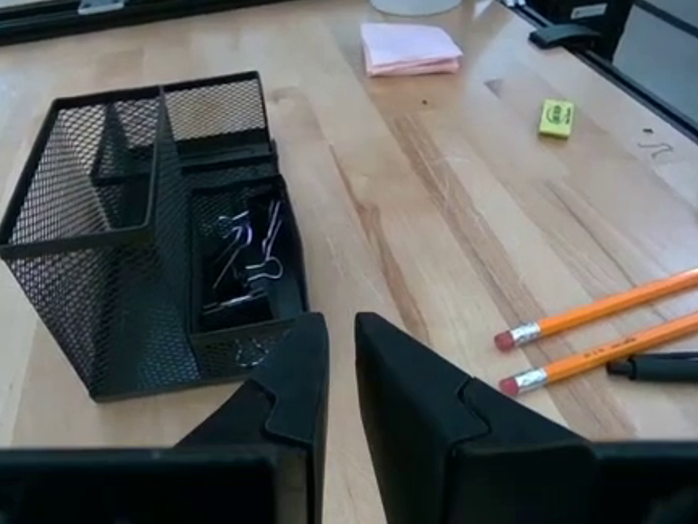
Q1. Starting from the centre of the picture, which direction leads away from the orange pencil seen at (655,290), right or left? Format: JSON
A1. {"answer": "left"}

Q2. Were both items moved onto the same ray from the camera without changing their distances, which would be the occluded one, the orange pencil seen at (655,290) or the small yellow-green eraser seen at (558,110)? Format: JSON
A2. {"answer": "the small yellow-green eraser"}

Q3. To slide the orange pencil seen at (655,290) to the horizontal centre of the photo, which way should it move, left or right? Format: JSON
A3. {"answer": "left"}

